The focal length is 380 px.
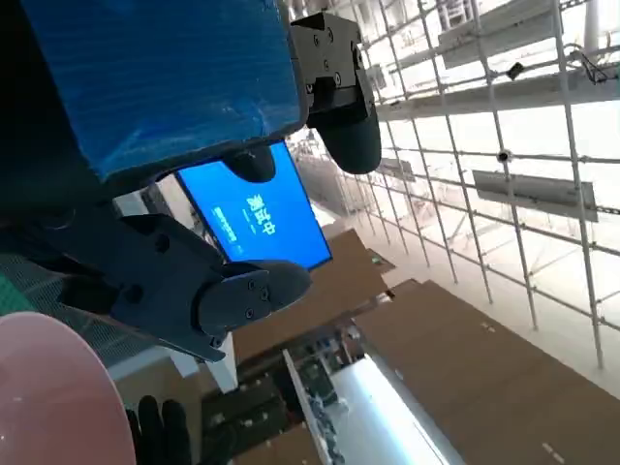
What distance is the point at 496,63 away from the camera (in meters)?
2.899

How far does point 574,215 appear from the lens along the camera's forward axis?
2856mm

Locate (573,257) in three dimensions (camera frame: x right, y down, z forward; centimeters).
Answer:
(214.6, 18.0, 305.6)

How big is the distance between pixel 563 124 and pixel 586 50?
539mm

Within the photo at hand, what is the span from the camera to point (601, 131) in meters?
2.454

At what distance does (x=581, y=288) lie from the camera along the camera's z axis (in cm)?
306.6

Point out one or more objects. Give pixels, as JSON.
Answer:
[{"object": "blue screen", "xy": [254, 221]}]

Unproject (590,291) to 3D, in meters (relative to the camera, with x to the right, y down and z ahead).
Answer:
(2.196, 0.438, 2.932)

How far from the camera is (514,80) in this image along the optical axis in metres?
2.828

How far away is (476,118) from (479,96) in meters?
0.238

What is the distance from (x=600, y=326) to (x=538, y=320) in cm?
48.2

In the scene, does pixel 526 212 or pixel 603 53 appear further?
pixel 526 212

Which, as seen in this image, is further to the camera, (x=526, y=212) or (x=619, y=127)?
(x=526, y=212)

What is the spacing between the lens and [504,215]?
3586 mm

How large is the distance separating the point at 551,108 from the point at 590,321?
69.40 inches

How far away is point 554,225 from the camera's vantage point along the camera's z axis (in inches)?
122.12

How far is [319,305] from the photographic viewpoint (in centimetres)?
371.9
